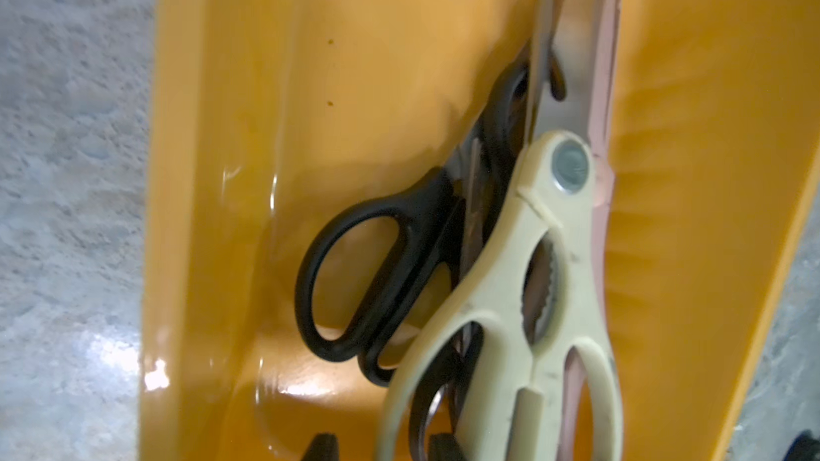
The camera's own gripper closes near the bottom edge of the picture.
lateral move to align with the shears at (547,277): 5 centimeters right
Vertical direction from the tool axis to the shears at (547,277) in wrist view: up
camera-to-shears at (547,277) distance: 10 centimeters
